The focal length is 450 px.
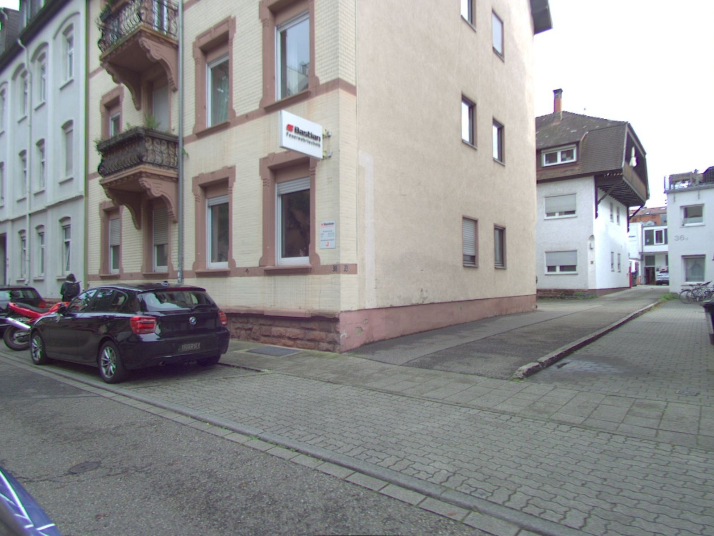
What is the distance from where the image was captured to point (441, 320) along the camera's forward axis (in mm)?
10945

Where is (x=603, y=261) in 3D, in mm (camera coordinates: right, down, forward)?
(15862, -389, 28432)

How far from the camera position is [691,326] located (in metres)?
11.9

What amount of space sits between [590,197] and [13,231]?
30.7 metres

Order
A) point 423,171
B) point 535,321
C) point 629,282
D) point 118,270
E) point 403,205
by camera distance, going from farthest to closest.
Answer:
1. point 629,282
2. point 118,270
3. point 535,321
4. point 423,171
5. point 403,205

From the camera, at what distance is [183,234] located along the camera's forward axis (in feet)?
37.3

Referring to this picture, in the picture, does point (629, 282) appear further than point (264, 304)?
Yes

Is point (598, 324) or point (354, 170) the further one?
point (598, 324)

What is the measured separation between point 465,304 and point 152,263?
29.1 feet

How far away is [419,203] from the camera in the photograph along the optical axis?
33.8 ft

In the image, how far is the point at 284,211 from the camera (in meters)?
9.73

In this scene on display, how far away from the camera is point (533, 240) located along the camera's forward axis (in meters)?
16.8

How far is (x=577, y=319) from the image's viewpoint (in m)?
13.3

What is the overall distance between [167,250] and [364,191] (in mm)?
6115

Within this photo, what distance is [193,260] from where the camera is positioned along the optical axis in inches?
436

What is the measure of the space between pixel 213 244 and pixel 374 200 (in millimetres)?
4717

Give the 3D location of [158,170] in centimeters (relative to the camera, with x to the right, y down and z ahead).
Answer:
(-493, -236, 1115)

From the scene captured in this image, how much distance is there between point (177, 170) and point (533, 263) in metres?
12.6

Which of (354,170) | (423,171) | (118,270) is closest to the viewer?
(354,170)

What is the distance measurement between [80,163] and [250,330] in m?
10.3

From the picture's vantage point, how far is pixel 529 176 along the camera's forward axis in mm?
16703

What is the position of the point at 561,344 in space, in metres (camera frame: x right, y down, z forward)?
(3.91, 1.42, 8.45)
